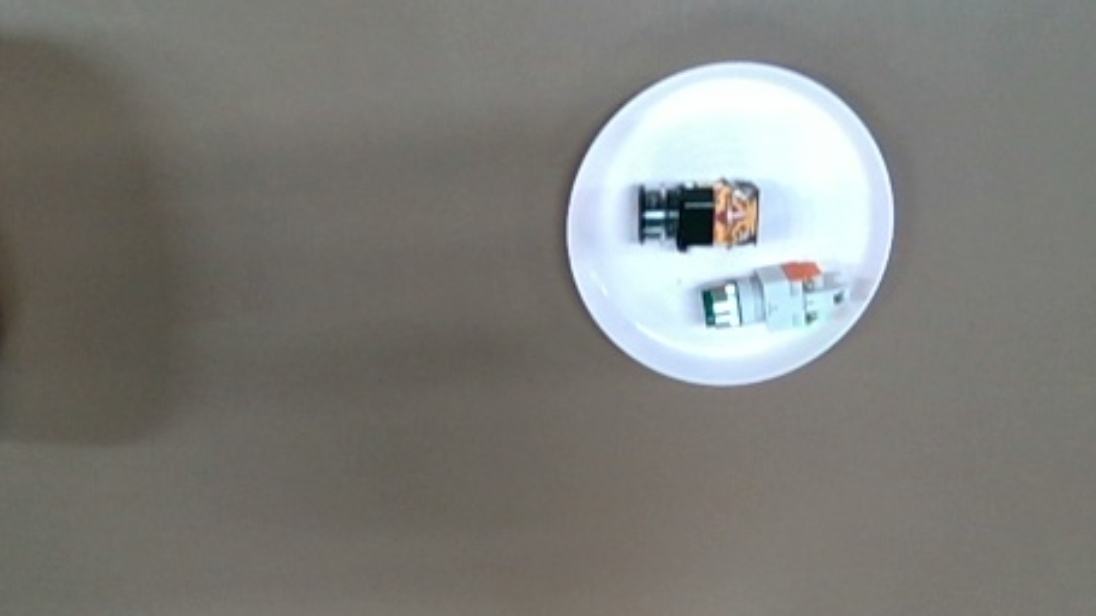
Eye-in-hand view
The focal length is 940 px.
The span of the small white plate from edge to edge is 18.5 centimetres.
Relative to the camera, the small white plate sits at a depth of 52.1 centimetres.
